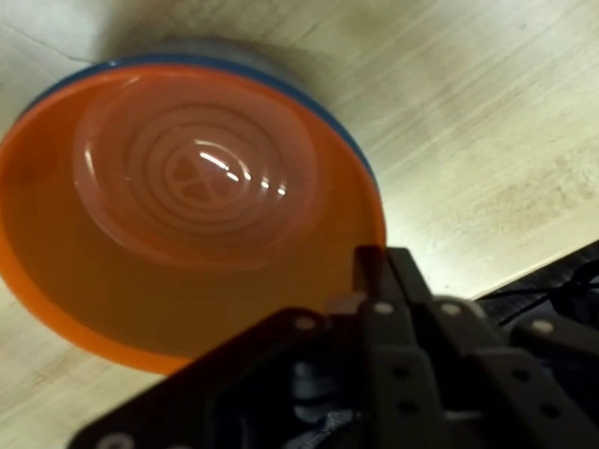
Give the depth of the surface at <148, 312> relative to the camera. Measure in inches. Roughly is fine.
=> It's about 8 in away.
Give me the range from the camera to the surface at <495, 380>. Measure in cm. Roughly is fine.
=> Roughly 10 cm.
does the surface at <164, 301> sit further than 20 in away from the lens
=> No
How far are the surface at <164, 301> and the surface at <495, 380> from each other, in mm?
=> About 139 mm.
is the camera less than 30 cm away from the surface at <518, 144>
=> Yes
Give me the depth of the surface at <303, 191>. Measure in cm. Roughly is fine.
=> It's 20 cm away.
